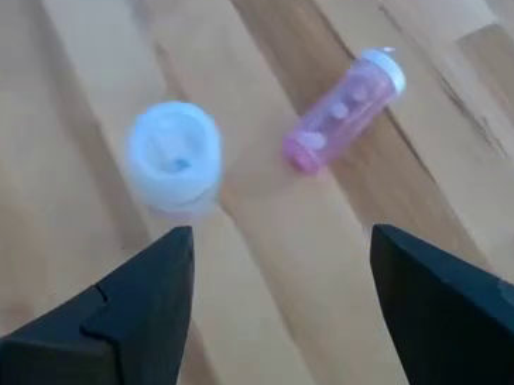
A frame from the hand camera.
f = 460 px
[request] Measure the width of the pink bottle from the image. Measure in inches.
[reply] approx. 0.9 in
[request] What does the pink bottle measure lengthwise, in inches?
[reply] approx. 2.6 in
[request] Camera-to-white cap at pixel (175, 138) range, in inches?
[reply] approx. 6.2 in
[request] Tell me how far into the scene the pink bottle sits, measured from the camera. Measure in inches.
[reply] approx. 8.1 in
